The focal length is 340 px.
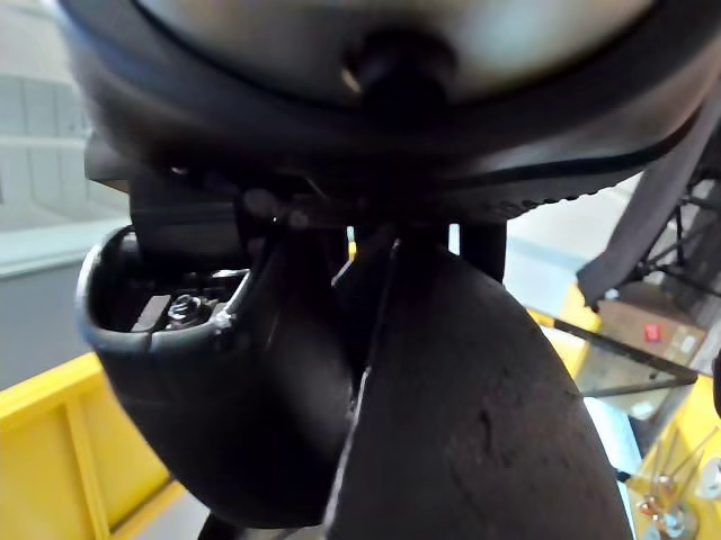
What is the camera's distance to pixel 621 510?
0.202 ft

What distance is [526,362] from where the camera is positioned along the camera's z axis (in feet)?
0.209

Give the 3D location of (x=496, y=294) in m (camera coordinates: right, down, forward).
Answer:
(0.029, 0.004, 0.077)

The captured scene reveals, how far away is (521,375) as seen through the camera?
0.203ft

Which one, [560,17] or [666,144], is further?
[666,144]

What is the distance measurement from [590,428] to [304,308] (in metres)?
0.060

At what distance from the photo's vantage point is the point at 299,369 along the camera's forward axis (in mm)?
68

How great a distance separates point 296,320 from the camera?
7.1 cm

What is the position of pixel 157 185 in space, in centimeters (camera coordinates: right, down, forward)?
(-4.0, -1.7, 6.5)

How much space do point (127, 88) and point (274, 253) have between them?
0.034 m

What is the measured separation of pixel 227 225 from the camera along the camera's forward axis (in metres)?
0.067

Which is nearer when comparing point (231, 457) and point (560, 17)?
point (560, 17)

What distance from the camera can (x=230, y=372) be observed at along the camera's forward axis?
0.060 meters

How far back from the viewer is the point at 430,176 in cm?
6.1

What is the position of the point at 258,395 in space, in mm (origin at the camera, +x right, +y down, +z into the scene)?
(-20, 22, 63)

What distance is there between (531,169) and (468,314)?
0.030 metres

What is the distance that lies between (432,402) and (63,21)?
79 mm

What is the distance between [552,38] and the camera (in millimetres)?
48

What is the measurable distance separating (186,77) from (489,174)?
5.2 centimetres

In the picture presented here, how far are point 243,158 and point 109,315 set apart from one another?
0.124ft
